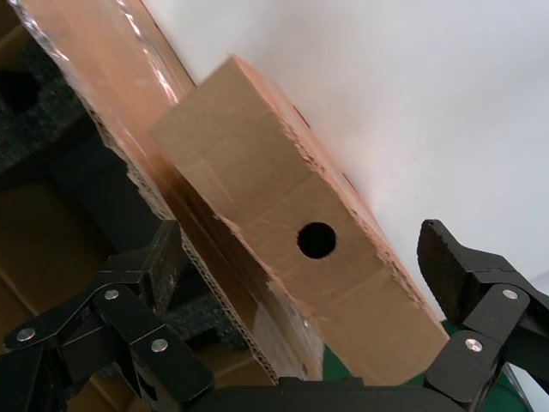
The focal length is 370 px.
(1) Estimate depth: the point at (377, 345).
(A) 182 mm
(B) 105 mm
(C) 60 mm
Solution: A
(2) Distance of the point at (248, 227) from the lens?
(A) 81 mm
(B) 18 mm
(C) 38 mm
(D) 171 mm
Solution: D
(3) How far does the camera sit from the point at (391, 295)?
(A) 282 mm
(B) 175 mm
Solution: B
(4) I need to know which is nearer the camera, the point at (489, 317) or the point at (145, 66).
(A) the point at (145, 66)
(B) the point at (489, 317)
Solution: B
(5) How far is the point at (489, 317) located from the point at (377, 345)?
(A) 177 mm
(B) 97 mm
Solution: B
